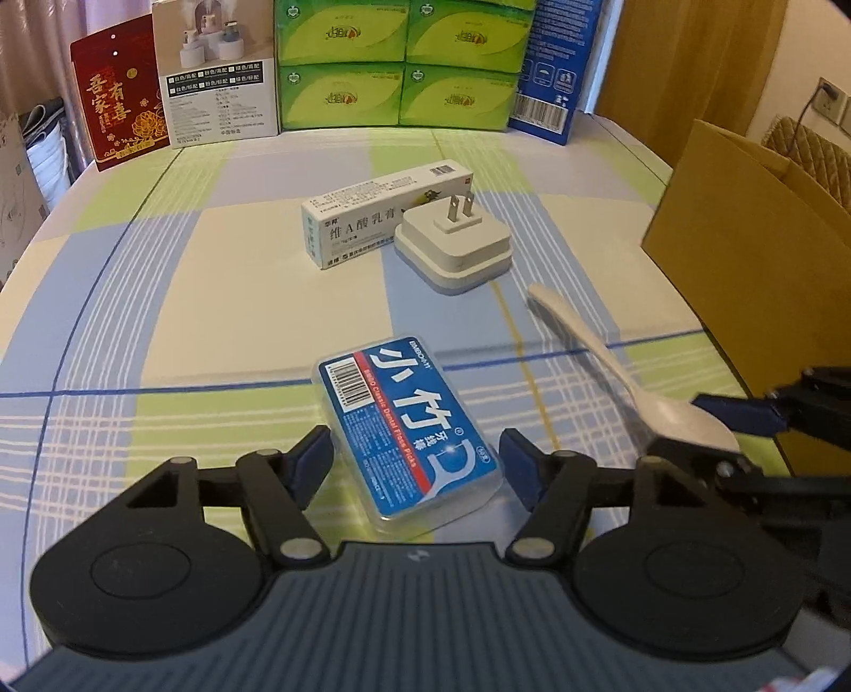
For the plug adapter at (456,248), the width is 2.6 in.
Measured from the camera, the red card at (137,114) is 11.8 in away.
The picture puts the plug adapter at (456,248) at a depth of 8.9 in.
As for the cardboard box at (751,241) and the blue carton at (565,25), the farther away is the blue carton.
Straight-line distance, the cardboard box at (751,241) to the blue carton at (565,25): 12.4 in.
